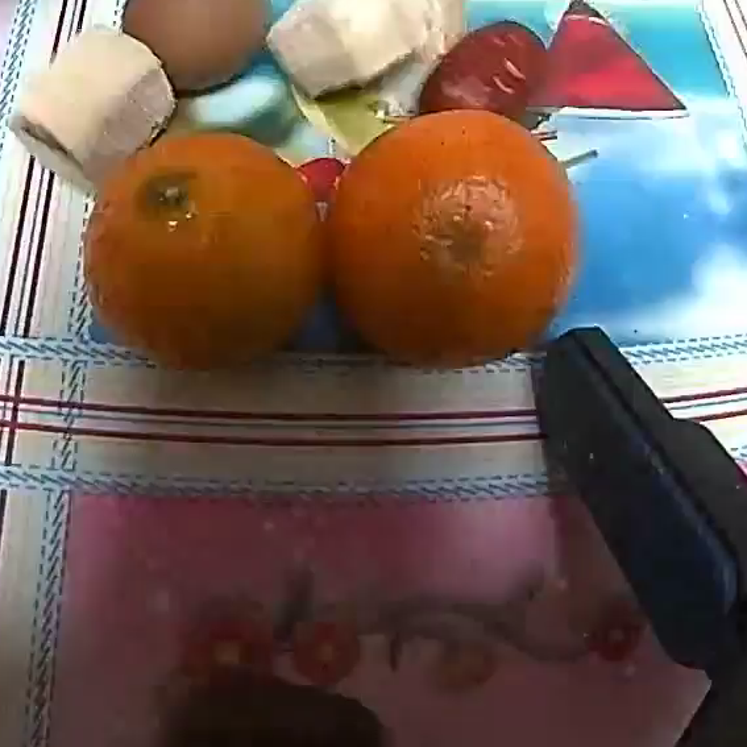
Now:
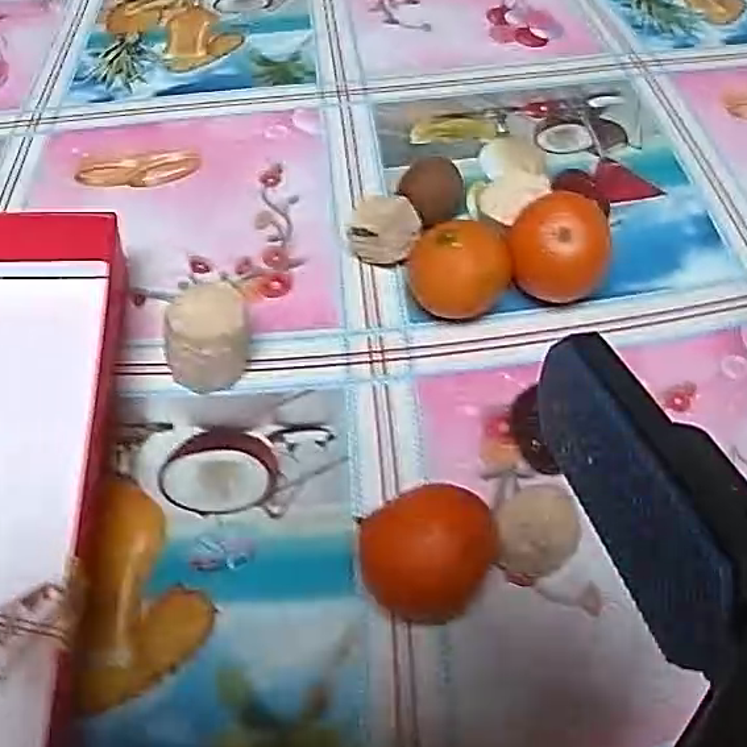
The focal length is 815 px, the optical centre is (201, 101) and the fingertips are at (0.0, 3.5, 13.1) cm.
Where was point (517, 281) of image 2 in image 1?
[334, 295]
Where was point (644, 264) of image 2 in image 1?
[627, 268]
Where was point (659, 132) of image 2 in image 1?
out of view
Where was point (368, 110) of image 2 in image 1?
out of view
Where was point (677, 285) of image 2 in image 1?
[679, 335]
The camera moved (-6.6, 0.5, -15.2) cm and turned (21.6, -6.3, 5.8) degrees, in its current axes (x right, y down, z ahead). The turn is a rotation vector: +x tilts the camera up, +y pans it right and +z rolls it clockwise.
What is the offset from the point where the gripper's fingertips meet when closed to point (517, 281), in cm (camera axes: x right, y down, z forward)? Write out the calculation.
Match in image 1: (334, 295)
Lens distortion: large, but it has little effect on this depth
Corrected for the turn = (334, 295) rotated by (-21.6, 6.3, -5.8) degrees = (505, 659)
Disparity in y = 659 - 281 = 378 px
Pixels from centre = 659 - 101 = 558 px
Depth = (focal length × move down - pixels from centre × move ahead) / disparity = (815 × 0.5 - 558 × (-15.2)) / 378 = (407.5 - (-8481.6)) / 378 = 8889.1 / 378 = 23.5 cm
Right of the camera ≈ 9.8 cm
Down from the camera ≈ 5.6 cm
From the fingertips = (right, down, depth) - fingertips = (9.8, 5.6, 23.5) - (0.0, 3.5, 13.1) = (9.8, 2.1, 10.4) cm
Between the fingers? no
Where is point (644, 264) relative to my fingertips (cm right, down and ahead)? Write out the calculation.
Match in image 1: (627, 268)
Lens distortion: large, but it has little effect on this depth
Corrected for the turn = (627, 268) rotated by (-21.6, 6.3, -5.8) degrees = (871, 598)
Disparity in y = 598 - 264 = 334 px
Pixels from centre = 598 - 101 = 497 px
Depth = (focal length × move down - pixels from centre × move ahead) / disparity = (815 × 0.5 - 497 × (-15.2)) / 334 = (407.5 - (-7554.4)) / 334 = 7961.9 / 334 = 23.8 cm
Right of the camera ≈ 14.7 cm
Down from the camera ≈ 5.4 cm
From the fingertips = (right, down, depth) - fingertips = (14.7, 5.4, 23.8) - (0.0, 3.5, 13.1) = (14.7, 1.9, 10.7) cm
Between the fingers? no
